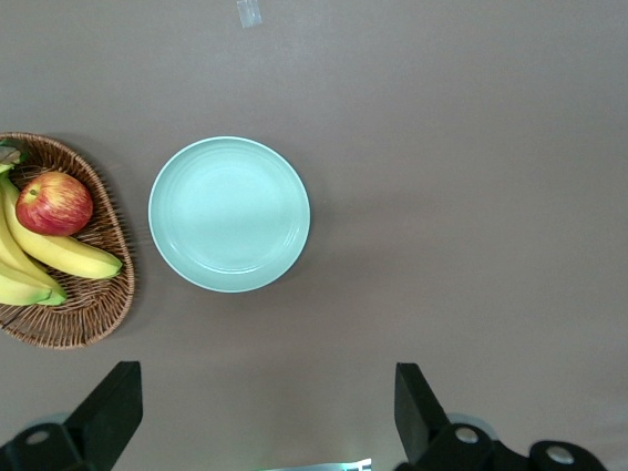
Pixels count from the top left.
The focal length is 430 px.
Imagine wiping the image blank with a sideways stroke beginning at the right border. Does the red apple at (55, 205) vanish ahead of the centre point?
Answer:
no
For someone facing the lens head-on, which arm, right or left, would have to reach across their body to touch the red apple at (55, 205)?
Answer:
left
